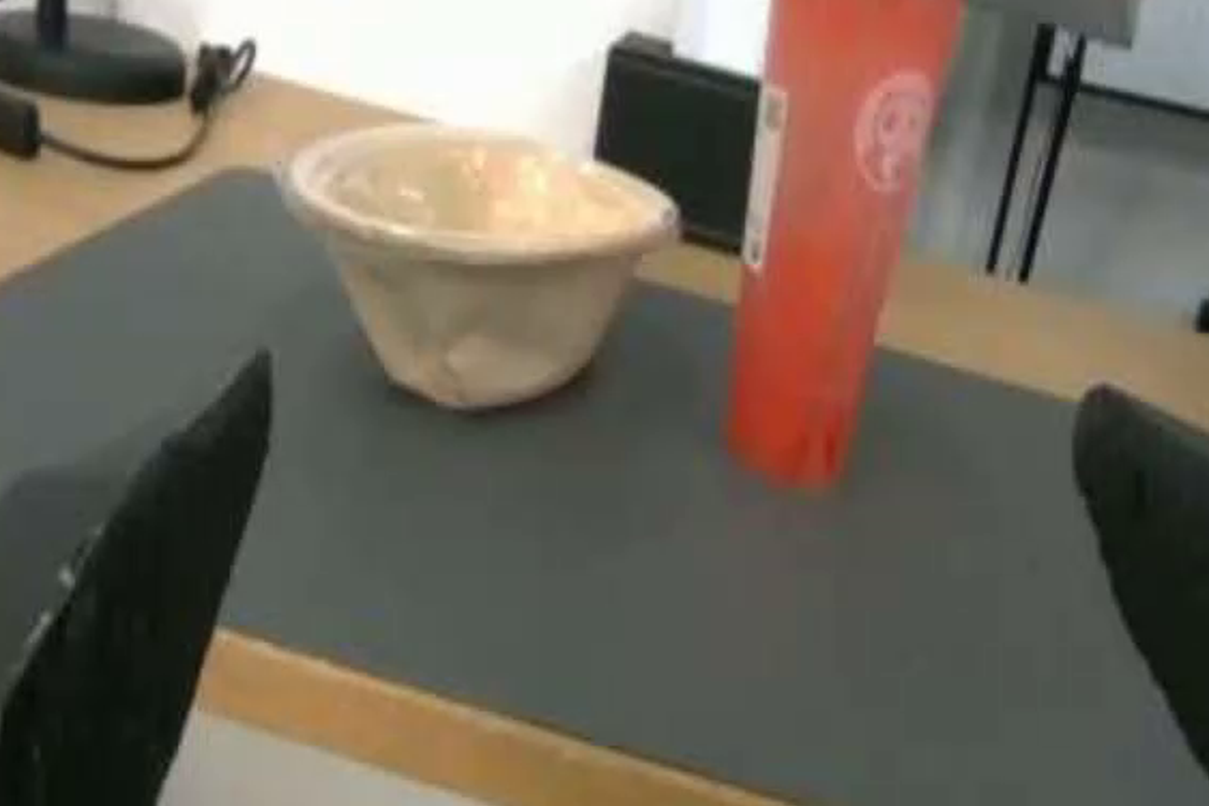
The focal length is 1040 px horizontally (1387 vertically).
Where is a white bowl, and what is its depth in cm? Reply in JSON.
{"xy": [486, 250], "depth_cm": 38.4}
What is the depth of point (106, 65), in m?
0.739
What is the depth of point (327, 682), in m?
0.294
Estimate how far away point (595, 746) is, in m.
0.289
